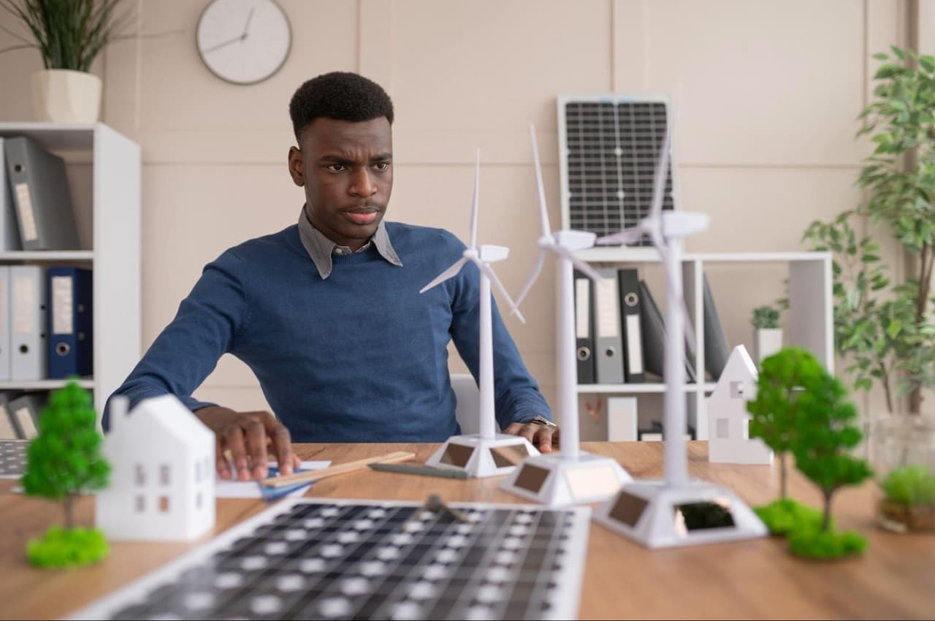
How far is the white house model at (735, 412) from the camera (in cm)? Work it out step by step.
Endpoints: (739, 344), (742, 464)
Real span ≈ 19.0 cm
Apparent span = √((742 - 739)² + (464 - 344)²) = 120 px
Focal length ≈ 770 px
Distance = focal length × real span / apparent span = 770 × 19.0 / 120 = 121.9 cm
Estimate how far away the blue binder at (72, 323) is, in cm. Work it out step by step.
Endpoints: (70, 267), (70, 378)
Real span ≈ 38.0 cm
Apparent span = 378 - 267 = 111 px
Distance = focal length × real span / apparent span = 770 × 38.0 / 111 = 263.6 cm
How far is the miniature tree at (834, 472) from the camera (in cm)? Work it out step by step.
Endpoints: (835, 377), (826, 560)
Real span ≈ 17.9 cm
Apparent span = √((835 - 826)² + (560 - 377)²) = 183 px
Distance = focal length × real span / apparent span = 770 × 17.9 / 183 = 75.3 cm
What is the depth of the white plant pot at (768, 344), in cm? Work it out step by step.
Endpoints: (758, 328), (758, 364)
Real span ≈ 12.8 cm
Apparent span = 364 - 328 = 36 px
Distance = focal length × real span / apparent span = 770 × 12.8 / 36 = 273.8 cm
